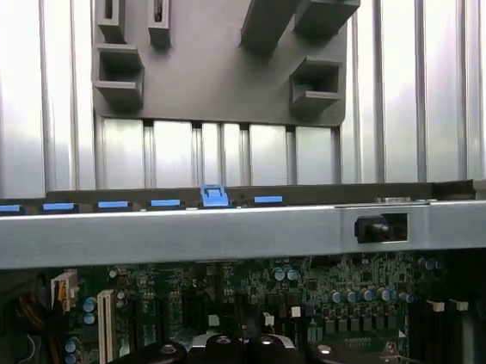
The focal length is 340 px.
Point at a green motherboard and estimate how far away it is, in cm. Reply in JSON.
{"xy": [351, 299], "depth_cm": 26.5}
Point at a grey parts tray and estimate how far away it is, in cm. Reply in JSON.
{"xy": [215, 60], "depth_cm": 27.9}
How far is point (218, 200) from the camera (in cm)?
14.3
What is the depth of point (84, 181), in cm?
27.3
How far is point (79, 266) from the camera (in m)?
0.109
